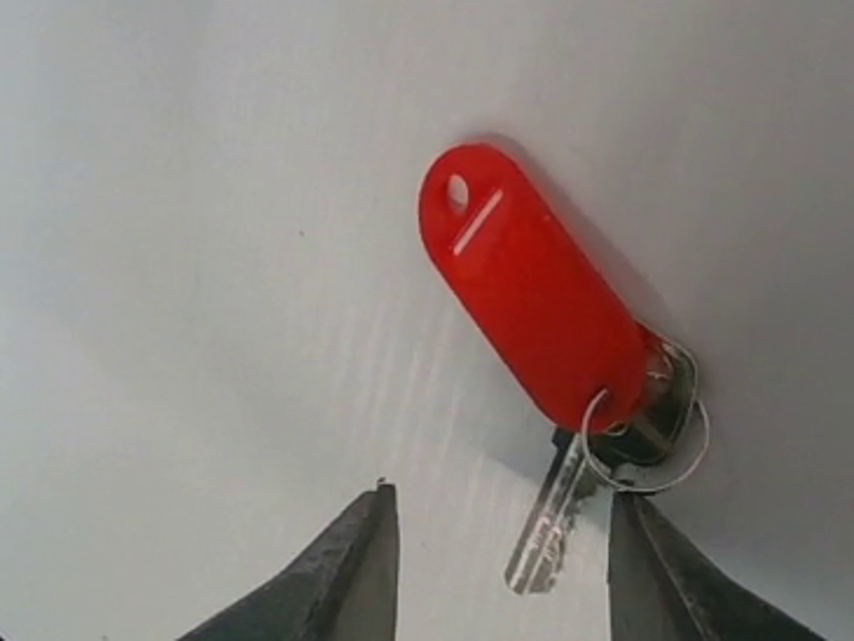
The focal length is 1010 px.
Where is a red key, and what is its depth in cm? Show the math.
Pixel: (551, 314)
Edges: (434, 164), (630, 418)
Size in the image = √((630 − 434)² + (418 − 164)²) = 321 px
Physical size ≈ 4.8 cm
Distance = focal length × physical size / size in the image = 1010 × 4.8 / 321 = 15.1 cm
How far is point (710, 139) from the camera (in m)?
0.132
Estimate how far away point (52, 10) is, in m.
0.204
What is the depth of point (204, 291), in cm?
19.6
